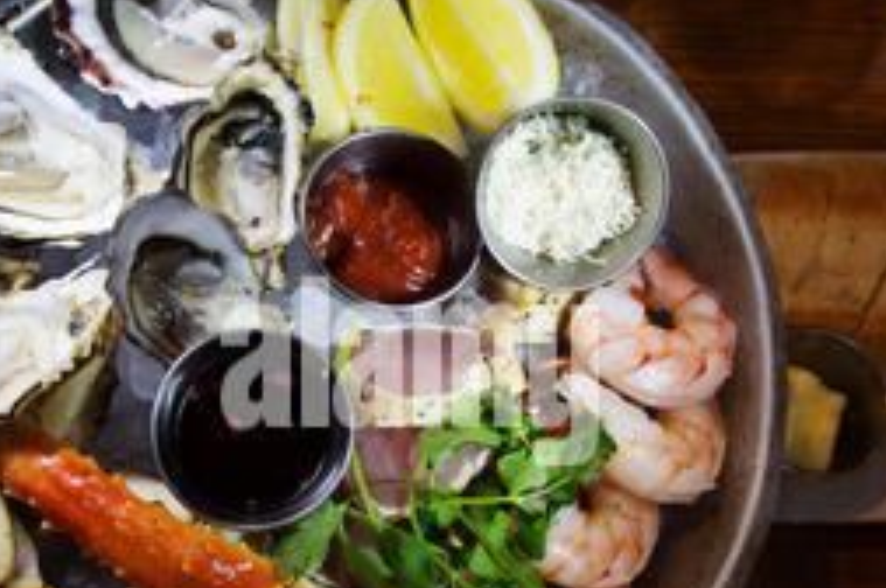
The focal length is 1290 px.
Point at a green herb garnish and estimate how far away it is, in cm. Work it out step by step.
Pixel: (457, 526)
Edge pixels: (288, 575), (607, 435)
Span in the image = sqrt((607 - 288)^2 + (575 - 435)^2) = 348 px
Actual span ≈ 12.1 cm
Distance = focal length * actual span / span in the image = 1290 * 12.1 / 348 = 44.9 cm
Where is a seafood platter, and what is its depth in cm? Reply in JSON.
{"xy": [351, 285], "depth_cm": 46.1}
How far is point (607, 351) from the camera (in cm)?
46.7
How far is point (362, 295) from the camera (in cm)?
45.9
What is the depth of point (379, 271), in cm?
46.3
